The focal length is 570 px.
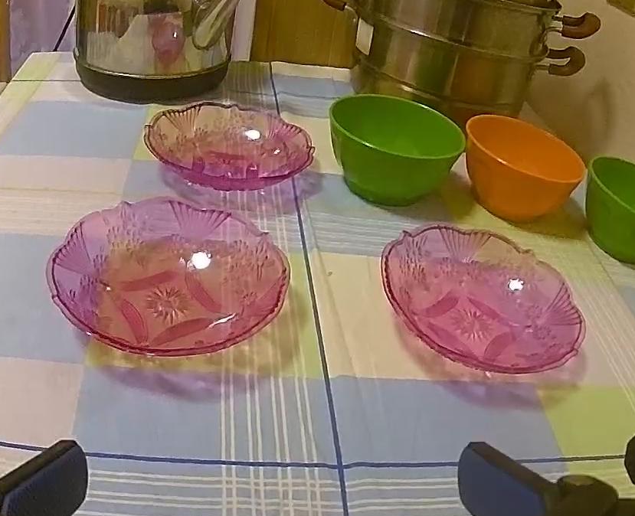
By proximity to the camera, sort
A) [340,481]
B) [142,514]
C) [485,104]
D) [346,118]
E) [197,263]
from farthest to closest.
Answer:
[485,104], [346,118], [197,263], [340,481], [142,514]

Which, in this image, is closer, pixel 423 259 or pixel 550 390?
pixel 550 390

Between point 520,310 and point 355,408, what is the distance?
19.3 centimetres

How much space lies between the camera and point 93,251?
1.429 feet

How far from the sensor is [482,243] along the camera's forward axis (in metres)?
0.518

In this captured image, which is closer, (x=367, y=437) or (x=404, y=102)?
(x=367, y=437)

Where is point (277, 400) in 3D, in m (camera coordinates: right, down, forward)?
(-0.027, 0.097, 0.384)

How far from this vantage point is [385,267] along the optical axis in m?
0.450

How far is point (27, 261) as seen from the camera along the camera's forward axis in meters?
0.444

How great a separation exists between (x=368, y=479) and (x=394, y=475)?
0.018 m

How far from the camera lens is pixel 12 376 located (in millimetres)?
352

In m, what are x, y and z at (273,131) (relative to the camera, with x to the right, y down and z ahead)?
(-0.048, -0.145, 0.642)

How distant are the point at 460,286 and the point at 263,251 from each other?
183 mm

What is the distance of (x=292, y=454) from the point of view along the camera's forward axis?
0.351m

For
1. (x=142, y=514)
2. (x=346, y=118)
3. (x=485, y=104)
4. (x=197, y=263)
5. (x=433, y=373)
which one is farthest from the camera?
(x=485, y=104)

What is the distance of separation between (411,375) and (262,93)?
0.511 m

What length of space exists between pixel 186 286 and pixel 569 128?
69.7 centimetres

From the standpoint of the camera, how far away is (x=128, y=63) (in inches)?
26.70

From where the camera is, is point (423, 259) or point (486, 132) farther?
point (486, 132)

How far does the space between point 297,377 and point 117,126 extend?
16.33 inches

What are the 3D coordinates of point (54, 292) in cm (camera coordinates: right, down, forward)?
(-18.2, 2.2, 36.7)

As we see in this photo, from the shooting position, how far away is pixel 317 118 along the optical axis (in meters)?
0.751

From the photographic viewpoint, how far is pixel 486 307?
495 millimetres
